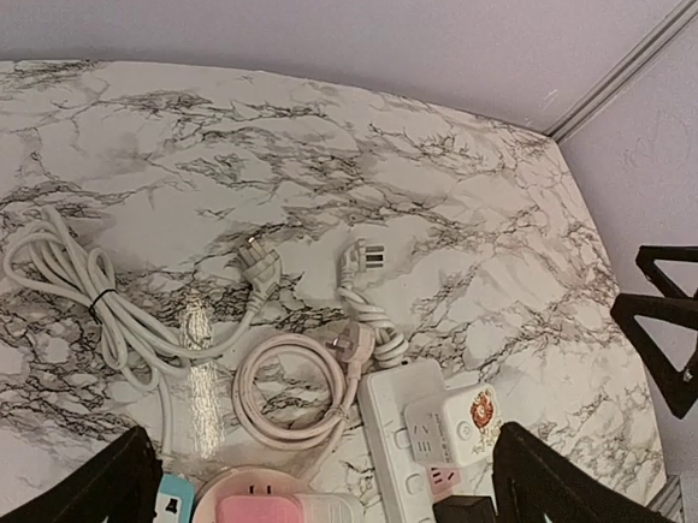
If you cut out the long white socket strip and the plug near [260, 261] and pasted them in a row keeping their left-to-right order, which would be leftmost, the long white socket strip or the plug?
the plug
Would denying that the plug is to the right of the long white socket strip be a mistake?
no
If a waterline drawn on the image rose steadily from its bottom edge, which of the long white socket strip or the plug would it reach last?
the plug
